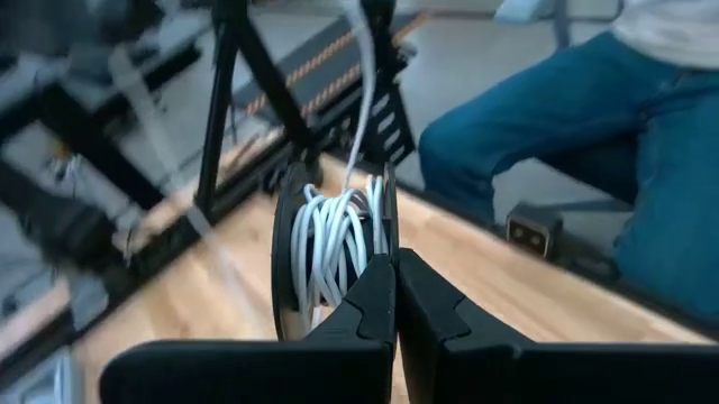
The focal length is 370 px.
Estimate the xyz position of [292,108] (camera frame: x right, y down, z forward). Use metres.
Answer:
(-0.118, -0.164, 0.614)

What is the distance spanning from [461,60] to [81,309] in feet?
7.210

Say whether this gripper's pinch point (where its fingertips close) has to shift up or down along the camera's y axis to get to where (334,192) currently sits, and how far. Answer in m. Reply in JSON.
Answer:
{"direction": "up", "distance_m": 0.039}

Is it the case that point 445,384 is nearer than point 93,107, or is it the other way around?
point 445,384

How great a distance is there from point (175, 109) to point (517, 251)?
3452mm

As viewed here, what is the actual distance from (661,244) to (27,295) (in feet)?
8.898

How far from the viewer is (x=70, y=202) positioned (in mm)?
481

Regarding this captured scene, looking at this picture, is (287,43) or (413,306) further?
(287,43)

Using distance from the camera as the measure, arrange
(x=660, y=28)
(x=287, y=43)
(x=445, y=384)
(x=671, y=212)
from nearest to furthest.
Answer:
1. (x=445, y=384)
2. (x=671, y=212)
3. (x=660, y=28)
4. (x=287, y=43)

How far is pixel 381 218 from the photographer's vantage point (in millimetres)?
121

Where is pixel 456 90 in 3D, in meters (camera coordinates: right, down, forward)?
(0.515, -0.630, 1.985)

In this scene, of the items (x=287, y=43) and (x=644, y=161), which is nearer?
(x=644, y=161)

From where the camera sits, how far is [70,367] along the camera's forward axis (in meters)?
0.471

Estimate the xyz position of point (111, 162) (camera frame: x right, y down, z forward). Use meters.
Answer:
(-0.598, -0.103, 0.860)

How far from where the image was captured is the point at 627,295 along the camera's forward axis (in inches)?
12.86

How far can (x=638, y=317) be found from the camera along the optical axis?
31.2cm

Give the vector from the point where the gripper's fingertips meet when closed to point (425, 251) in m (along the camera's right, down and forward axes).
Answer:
(0.065, 0.036, 0.326)

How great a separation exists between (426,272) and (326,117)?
2.090ft

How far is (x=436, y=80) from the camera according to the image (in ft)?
7.000

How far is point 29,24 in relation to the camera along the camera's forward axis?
135 mm

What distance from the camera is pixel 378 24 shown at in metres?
0.671

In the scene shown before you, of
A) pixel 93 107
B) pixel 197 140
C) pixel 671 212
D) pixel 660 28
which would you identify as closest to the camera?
pixel 671 212

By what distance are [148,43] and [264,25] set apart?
3402 mm

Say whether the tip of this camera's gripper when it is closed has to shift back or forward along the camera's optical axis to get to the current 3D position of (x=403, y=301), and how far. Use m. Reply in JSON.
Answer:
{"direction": "back", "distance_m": 0.025}

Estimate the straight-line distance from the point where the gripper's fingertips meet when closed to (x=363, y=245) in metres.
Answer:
0.015

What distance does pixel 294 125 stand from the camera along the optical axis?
24.88 inches

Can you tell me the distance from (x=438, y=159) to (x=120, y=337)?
593 mm
